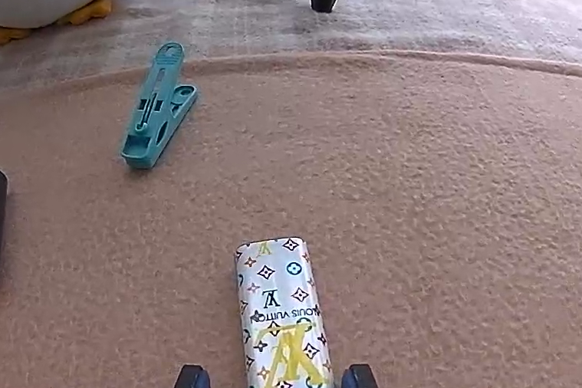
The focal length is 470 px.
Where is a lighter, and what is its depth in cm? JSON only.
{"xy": [291, 376], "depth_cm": 12.0}
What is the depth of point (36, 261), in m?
0.159
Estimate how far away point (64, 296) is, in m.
0.150
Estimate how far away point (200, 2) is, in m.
0.278
